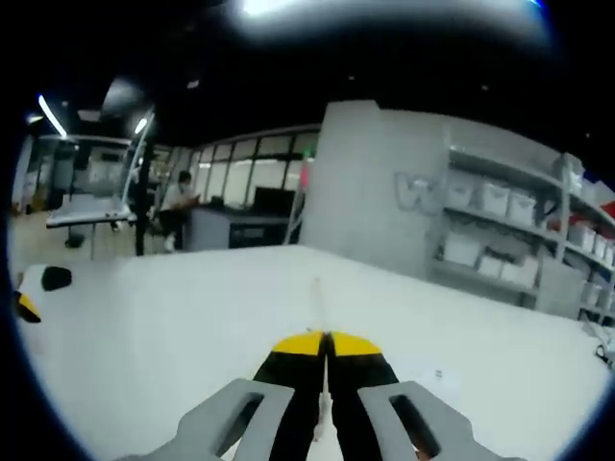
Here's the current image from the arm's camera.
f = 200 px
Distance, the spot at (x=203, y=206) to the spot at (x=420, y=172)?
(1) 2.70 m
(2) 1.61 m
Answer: (1) 2.70 m
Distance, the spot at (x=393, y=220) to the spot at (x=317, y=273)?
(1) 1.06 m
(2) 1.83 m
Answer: (2) 1.83 m
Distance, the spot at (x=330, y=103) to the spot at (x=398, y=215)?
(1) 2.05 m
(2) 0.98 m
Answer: (1) 2.05 m
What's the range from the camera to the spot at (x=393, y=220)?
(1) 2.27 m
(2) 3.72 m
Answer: (1) 2.27 m
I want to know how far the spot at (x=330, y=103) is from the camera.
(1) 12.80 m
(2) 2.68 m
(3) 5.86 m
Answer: (2) 2.68 m
